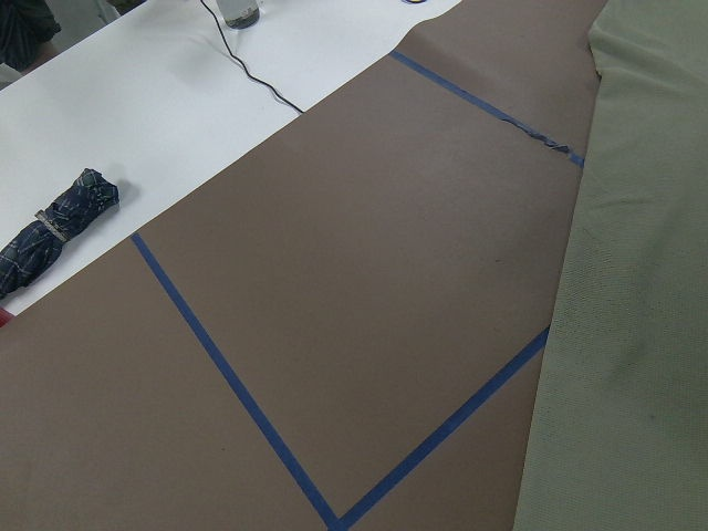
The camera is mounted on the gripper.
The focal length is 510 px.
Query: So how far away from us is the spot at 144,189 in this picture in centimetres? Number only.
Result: 79.2
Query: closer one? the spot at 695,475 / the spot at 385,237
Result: spot at 695,475
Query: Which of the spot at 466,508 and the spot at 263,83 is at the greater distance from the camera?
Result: spot at 263,83
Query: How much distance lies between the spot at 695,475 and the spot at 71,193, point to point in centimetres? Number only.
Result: 79.0
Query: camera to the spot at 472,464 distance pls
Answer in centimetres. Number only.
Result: 39.6
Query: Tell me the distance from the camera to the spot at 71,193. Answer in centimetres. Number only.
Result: 73.7
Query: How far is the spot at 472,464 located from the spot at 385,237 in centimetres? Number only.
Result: 23.1
